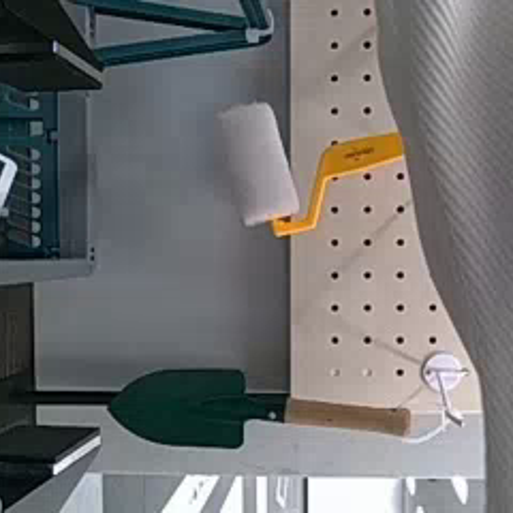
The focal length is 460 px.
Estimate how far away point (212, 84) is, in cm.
44.0
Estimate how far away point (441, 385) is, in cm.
39.3
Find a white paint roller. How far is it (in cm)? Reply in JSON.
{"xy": [266, 197], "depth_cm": 31.9}
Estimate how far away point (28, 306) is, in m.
0.455
